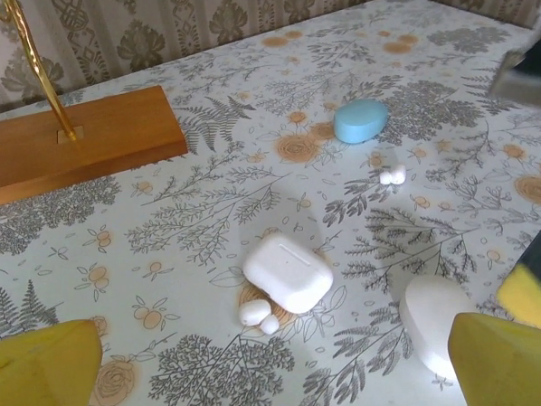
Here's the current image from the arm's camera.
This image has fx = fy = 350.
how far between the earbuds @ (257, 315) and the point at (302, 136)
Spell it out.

Two hundred twelve millimetres

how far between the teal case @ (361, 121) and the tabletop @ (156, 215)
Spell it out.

Two hundred thirteen millimetres

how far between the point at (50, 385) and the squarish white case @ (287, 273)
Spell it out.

One hundred seventy-one millimetres

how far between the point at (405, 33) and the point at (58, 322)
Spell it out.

Five hundred ninety-eight millimetres

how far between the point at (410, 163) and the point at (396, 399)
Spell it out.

Two hundred fifteen millimetres

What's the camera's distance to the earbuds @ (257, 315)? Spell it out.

Two hundred twenty-two millimetres

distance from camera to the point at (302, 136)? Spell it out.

Three hundred seventy-four millimetres

